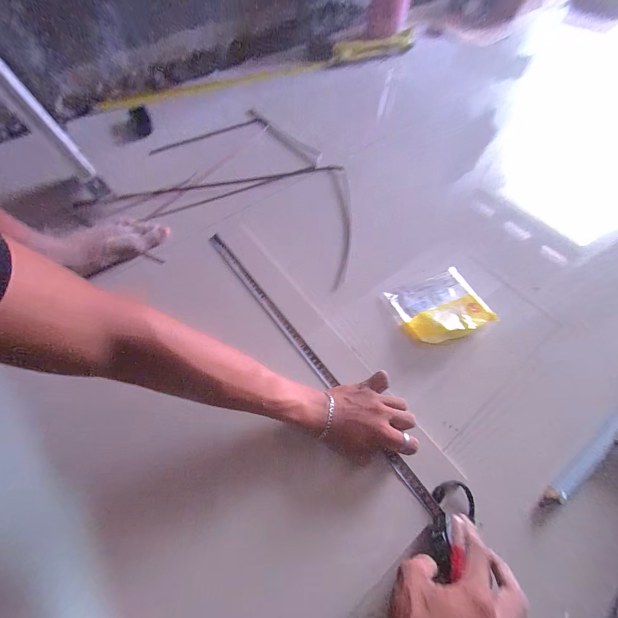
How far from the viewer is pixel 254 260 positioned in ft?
2.094

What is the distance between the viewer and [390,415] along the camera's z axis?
35.9cm

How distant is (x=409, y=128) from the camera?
1.311 m

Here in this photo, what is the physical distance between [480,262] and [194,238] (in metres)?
2.225

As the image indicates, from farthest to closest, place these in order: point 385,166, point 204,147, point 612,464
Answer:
point 385,166, point 204,147, point 612,464

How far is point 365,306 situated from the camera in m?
0.523

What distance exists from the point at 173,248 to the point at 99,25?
579mm

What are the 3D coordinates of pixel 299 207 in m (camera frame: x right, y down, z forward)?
(-0.023, -0.247, 0.648)

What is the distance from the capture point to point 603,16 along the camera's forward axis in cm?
116.9

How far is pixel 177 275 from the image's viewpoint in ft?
1.737

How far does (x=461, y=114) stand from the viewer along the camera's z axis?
4.248 ft

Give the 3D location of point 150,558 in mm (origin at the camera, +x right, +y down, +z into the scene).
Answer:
(-222, 350, 375)

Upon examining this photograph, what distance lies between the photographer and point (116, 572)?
359 mm

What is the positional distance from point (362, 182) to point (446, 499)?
165.8cm

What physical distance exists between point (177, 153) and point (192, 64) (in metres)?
0.330

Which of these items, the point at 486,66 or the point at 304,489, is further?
the point at 486,66

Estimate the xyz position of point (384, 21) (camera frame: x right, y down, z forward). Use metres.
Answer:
(0.311, -1.184, 1.103)

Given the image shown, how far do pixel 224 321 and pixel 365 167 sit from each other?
1428 millimetres

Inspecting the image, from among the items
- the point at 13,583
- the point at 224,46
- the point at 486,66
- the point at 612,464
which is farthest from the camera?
the point at 486,66

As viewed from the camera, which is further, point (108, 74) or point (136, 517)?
point (108, 74)

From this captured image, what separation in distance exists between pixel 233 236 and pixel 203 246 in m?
0.072

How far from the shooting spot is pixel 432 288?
0.505 m

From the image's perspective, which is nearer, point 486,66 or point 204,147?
point 204,147
